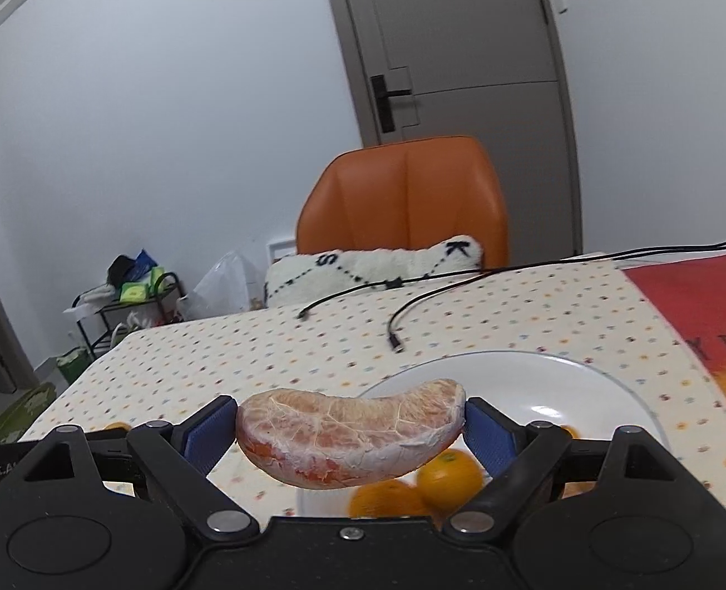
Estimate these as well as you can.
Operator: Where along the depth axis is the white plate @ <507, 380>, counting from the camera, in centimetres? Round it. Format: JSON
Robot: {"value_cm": 27}
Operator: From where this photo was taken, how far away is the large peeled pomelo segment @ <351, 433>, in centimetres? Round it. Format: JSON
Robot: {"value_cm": 11}
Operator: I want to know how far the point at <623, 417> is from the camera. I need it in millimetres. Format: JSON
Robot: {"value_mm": 207}
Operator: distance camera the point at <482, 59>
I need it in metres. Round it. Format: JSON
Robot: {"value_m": 1.40}
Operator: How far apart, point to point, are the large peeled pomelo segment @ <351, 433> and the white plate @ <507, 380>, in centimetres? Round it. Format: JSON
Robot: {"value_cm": 20}
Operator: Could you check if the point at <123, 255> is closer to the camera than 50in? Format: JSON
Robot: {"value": false}
